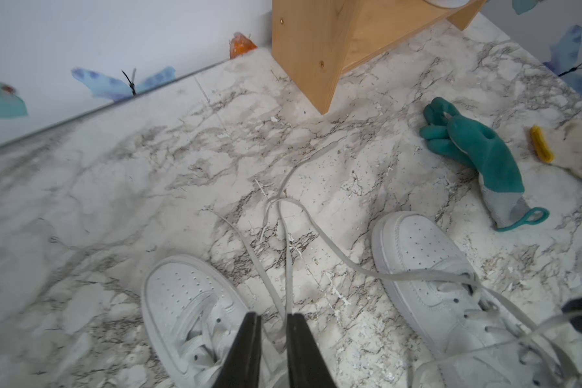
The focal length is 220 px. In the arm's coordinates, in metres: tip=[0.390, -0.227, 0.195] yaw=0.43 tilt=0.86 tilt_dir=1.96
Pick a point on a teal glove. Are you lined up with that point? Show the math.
Teal glove: at (459, 139)
Where the gripper would land if it went straight down: (266, 304)
Error right in the image ≈ 0.275 m
Error up in the image ≈ 0.204 m
Image right, in the arm's axes = (cos(yaw), sin(yaw)) = (cos(0.43), sin(0.43)) = (0.909, 0.417)
Image up, in the arm's axes = (-sin(yaw), cos(yaw)) = (-0.417, 0.909)
Move = error right × image right + error up × image up = 0.275 × (0.909, 0.417) + 0.204 × (-0.417, 0.909) = (0.165, 0.300) m
New position = tip + move = (0.390, -0.227) + (0.165, 0.300) = (0.555, 0.073) m
Distance to move = √(0.165² + 0.300²) = 0.342 m
Lined up (within 0.02 m)? 0.342 ≥ 0.02, so no
